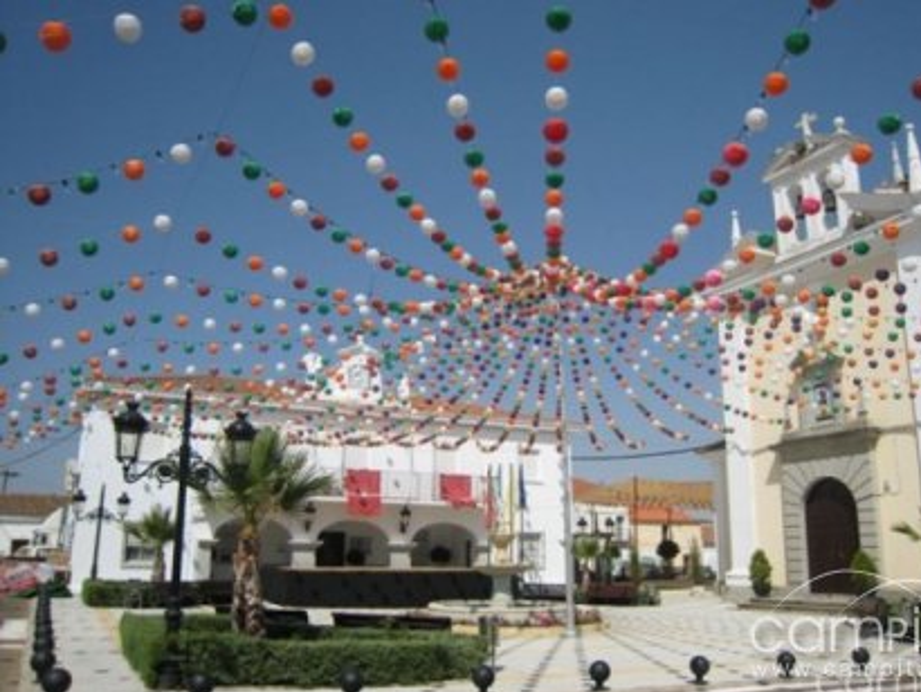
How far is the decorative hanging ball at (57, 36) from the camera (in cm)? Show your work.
Endpoints: (38, 35), (72, 35)
Physical span: about 22.8 cm
Span in pixels = 72 - 38 = 34 px
Focal length: about 850 px
Distance from the camera = focal length * physical span / span in pixels = 850 * 22.8 / 34 = 570.0 cm
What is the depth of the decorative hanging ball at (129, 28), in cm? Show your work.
Endpoints: (127, 12), (127, 43)
Physical span: about 21.9 cm
Span in pixels = 43 - 12 = 31 px
Distance from the camera = focal length * physical span / span in pixels = 850 * 21.9 / 31 = 600.5 cm
